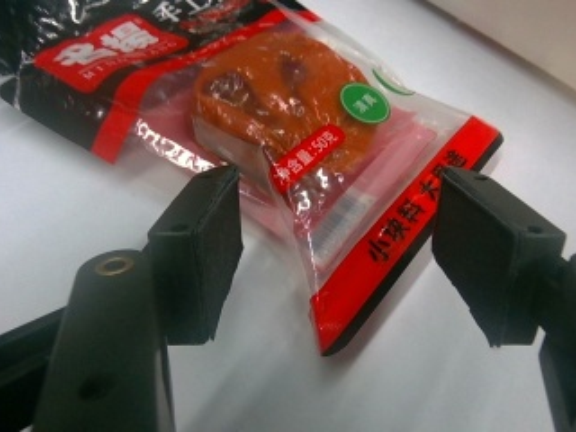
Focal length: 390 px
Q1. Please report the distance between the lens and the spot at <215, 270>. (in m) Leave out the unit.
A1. 0.077

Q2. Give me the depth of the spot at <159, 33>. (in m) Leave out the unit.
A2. 0.144

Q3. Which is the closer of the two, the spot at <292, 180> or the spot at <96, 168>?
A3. spot at <292, 180>

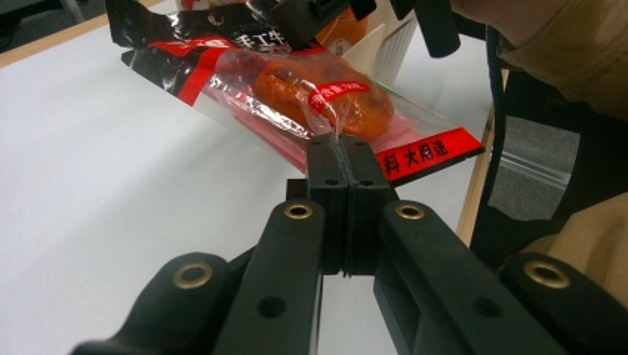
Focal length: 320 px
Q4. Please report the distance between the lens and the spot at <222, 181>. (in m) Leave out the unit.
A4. 0.272

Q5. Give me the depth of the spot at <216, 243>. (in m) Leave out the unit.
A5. 0.233

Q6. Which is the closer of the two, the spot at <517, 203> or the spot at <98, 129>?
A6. spot at <98, 129>

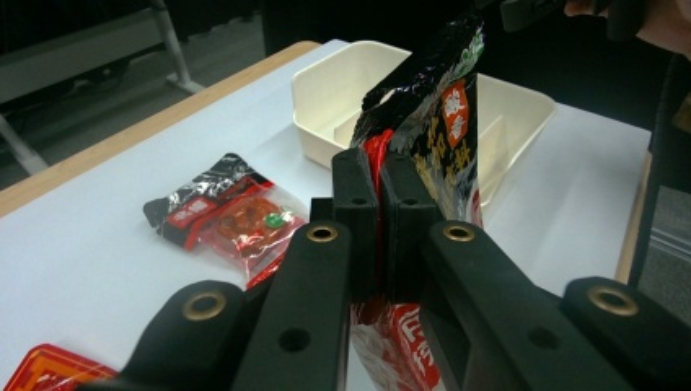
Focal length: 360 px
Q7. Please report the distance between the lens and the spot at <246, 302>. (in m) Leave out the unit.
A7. 0.063

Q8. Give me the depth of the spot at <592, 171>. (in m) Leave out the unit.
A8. 0.395

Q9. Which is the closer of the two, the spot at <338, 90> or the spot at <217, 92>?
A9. spot at <338, 90>

